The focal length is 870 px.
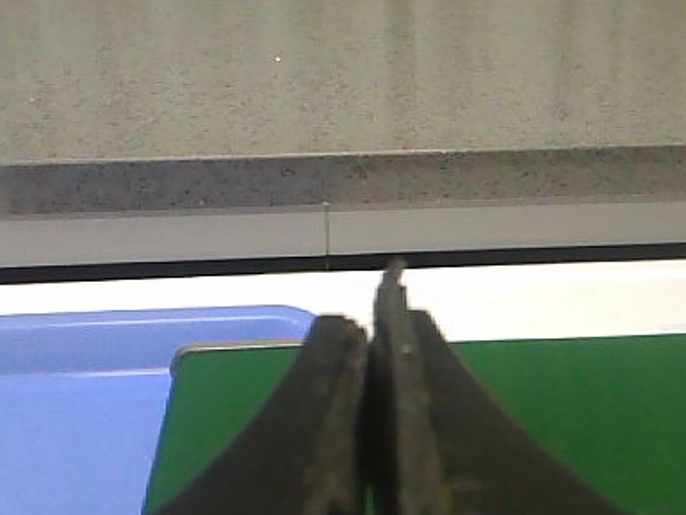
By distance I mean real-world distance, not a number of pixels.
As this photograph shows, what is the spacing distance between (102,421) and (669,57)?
1.718ft

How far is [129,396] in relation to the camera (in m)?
0.528

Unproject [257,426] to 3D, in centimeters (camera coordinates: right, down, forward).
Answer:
(-0.8, 1.7, 8.9)

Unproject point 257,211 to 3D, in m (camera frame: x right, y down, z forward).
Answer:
(-0.060, -0.032, 0.610)

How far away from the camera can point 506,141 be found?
1.945 feet

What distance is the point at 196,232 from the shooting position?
0.621 m

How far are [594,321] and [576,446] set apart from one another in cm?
19.9

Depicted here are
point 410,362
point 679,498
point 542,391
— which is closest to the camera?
point 410,362

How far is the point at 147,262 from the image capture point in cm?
63.8

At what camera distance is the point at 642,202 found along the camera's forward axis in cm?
61.0

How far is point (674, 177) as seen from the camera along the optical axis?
59.1 cm

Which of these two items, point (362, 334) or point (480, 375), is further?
point (480, 375)

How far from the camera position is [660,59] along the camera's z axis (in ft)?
2.332

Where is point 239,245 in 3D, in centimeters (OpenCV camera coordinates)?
(-7.4, -0.9, 62.8)

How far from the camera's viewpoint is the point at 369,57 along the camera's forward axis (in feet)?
2.472

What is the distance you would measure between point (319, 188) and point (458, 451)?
20.51 inches

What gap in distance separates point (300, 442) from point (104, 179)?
0.532 m

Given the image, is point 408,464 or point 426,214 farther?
point 426,214

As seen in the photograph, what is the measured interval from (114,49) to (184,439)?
48.7 cm

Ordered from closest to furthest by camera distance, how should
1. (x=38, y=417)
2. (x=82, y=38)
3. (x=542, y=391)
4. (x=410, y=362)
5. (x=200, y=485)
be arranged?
1. (x=200, y=485)
2. (x=410, y=362)
3. (x=542, y=391)
4. (x=38, y=417)
5. (x=82, y=38)

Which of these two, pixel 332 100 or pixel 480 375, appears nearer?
pixel 480 375

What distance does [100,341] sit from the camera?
540mm

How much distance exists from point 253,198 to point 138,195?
0.078 metres
